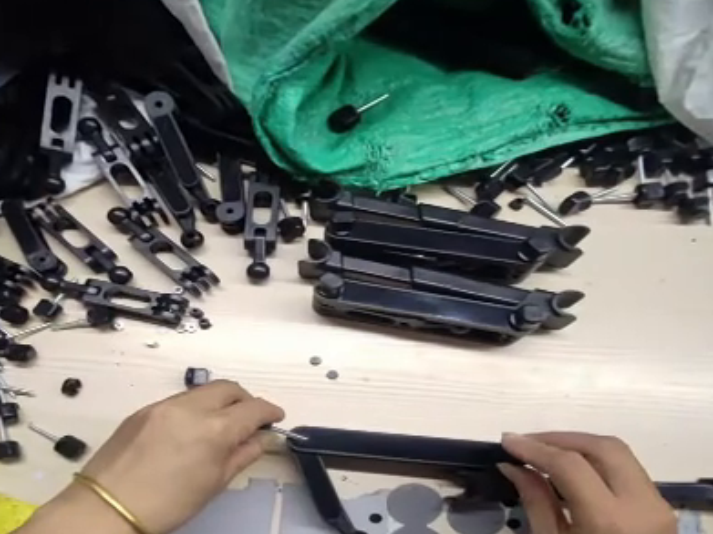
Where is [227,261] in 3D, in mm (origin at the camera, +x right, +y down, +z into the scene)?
(-86, -4, 392)

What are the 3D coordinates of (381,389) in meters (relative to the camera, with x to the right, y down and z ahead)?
(0.016, 0.100, 0.355)

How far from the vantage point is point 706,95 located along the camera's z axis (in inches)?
17.23

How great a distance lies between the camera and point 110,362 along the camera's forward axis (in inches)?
13.78

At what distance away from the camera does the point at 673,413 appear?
1.222 ft

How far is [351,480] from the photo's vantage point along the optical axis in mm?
323

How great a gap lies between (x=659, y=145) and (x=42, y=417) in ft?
1.496

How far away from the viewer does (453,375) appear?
367 mm

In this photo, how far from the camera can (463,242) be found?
1.234ft

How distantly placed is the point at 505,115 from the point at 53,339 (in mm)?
348

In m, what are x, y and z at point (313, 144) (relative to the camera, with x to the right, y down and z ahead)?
(-0.031, -0.097, 0.416)

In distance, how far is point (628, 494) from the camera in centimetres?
24.3

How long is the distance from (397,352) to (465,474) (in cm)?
10.9

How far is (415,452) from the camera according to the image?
0.308 metres

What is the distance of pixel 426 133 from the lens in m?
0.433
